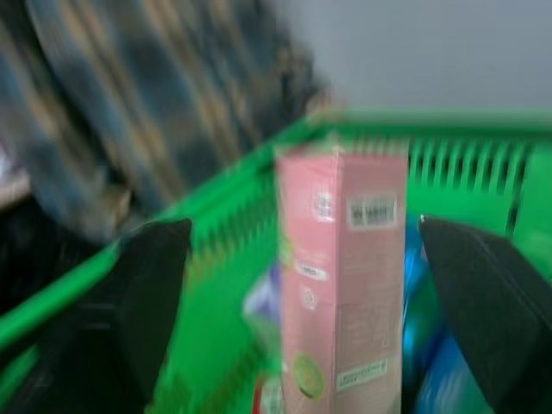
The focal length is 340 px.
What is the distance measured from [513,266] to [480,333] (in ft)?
0.055

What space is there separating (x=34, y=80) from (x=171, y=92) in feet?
0.488

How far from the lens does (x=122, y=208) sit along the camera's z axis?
0.428 metres

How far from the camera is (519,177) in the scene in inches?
11.41

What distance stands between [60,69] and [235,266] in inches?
12.01

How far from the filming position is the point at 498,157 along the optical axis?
29.8 cm

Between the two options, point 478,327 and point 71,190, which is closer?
point 478,327

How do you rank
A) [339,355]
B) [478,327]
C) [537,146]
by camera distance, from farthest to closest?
1. [537,146]
2. [339,355]
3. [478,327]

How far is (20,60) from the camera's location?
36.7cm

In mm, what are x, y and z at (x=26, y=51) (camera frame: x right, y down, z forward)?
(-277, -175, 373)

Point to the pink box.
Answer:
(345,285)

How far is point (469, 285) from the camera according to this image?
3.10 inches

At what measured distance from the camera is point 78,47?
0.383 metres

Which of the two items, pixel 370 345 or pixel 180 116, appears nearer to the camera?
pixel 370 345

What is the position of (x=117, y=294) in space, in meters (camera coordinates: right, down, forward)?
(-0.030, 0.016, 0.064)

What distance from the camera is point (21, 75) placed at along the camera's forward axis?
365mm

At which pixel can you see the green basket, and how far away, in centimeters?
(216, 250), 29.9 centimeters

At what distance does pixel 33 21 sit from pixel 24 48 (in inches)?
1.37

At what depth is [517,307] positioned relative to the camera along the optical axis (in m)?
0.063
